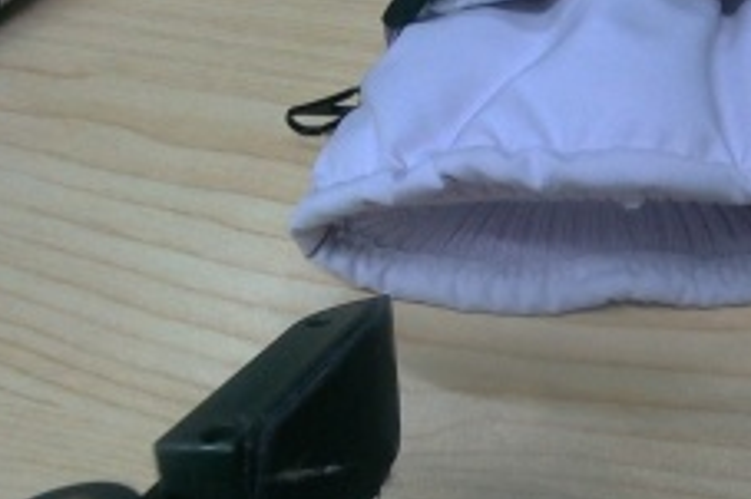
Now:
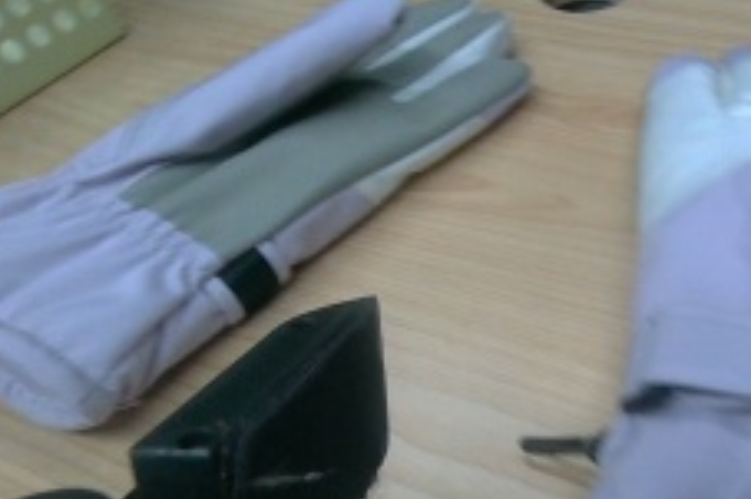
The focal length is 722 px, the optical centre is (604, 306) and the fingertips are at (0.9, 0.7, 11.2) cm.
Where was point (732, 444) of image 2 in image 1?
[512, 36]
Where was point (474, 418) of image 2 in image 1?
[240, 111]
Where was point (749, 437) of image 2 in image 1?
[533, 30]
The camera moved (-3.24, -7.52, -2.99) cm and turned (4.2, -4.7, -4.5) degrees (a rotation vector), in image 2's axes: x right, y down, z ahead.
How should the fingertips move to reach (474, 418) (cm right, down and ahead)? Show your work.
Match in image 1: (240, 111)
Lens distortion: small
Without the rotation = (240, 111) rotated by (-4.2, 4.7, 4.5) degrees = (330, 149)
Shift in y = 149 - 418 = -269 px
Pixels from centre = 149 - 306 = -157 px
Depth = (focal length * move down - pixels from centre * move ahead) / shift = (722 * (-7.52) - (-157) * (-2.99)) / (-269) = (-5429.44 - 469.43) / (-269) = -5898.87 / (-269) = 21.9 cm
Right of the camera = (x - centre x) * depth / focal length = (474 - 604) * 21.9 / 722 = -3.9 cm
Down from the camera = (y - centre y) * depth / focal length = (418 - 306) * 21.9 / 722 = 3.4 cm
Offset = (right, down, depth) - fingertips = (-3.9, 3.4, 21.9) - (0.9, 0.7, 11.2) = (-4.8, 2.7, 10.7) cm
Between the fingers? no
